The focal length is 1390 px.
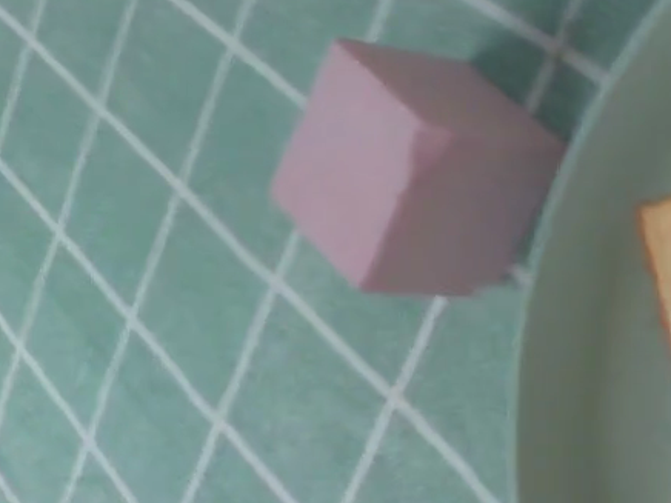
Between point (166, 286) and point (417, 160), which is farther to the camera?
point (166, 286)

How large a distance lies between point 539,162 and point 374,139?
33mm

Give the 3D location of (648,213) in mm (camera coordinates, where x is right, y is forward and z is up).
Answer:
(51, 228, 6)

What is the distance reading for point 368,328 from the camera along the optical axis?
30.8cm

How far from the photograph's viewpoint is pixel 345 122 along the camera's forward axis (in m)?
0.26

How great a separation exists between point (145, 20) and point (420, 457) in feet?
0.53

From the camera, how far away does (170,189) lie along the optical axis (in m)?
0.37

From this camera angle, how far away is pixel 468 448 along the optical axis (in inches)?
11.10

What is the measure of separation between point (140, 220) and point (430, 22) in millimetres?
119

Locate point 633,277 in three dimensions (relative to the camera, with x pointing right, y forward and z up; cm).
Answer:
(5.2, 24.3, -0.5)

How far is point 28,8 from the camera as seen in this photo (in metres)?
0.44

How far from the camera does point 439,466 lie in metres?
0.29

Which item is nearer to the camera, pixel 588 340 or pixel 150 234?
pixel 588 340

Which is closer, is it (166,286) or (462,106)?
(462,106)

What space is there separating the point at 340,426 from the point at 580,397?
0.266 feet

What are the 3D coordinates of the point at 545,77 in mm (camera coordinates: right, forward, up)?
(40, 272, 33)

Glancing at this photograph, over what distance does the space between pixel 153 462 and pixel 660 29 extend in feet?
0.65

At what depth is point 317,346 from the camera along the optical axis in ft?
1.05

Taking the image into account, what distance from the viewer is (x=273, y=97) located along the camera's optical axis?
34.1cm

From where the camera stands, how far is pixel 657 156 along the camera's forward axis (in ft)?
0.78

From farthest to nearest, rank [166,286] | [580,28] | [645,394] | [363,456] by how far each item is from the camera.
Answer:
[166,286] → [363,456] → [580,28] → [645,394]

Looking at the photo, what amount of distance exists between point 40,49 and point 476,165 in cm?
21.9

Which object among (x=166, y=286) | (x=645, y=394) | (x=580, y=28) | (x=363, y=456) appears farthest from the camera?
(x=166, y=286)
